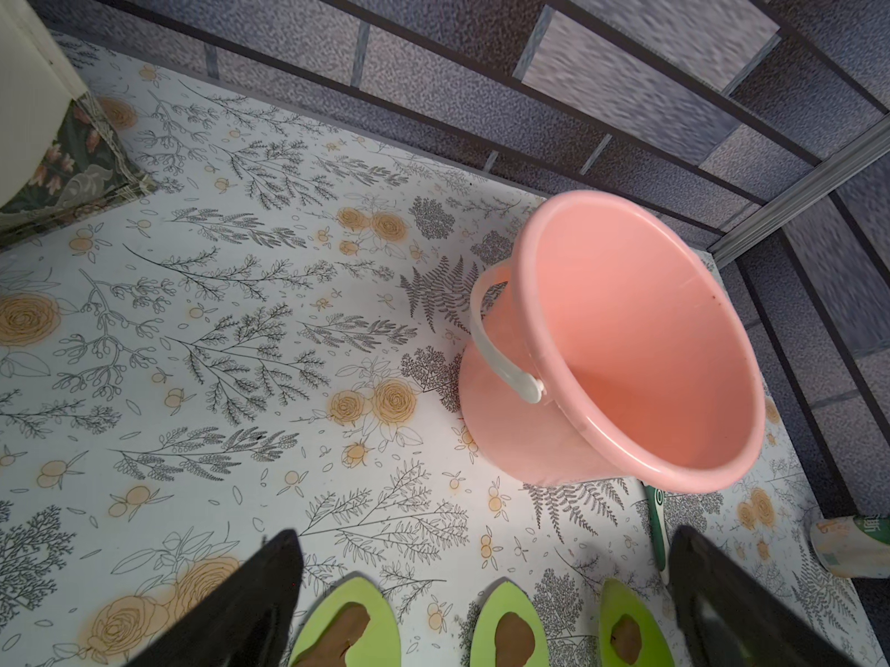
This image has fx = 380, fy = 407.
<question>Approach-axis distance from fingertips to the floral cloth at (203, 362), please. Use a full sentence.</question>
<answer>The remaining forward travel before the fingers are even with the floral cloth at (203, 362) is 18.8 cm.</answer>
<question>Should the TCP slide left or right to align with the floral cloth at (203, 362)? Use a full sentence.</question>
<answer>Aligning the TCP with the floral cloth at (203, 362) requires a shift to the left.</answer>
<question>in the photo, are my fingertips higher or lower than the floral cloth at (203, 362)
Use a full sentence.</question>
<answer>The fingertips are lower in the photo.</answer>
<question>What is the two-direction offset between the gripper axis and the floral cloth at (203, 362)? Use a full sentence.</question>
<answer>The sideways and vertical offset from the gripper's axis to the floral cloth at (203, 362) is 21.7 cm left and 6.4 cm down.</answer>
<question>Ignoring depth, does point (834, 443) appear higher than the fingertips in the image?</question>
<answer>Yes.</answer>
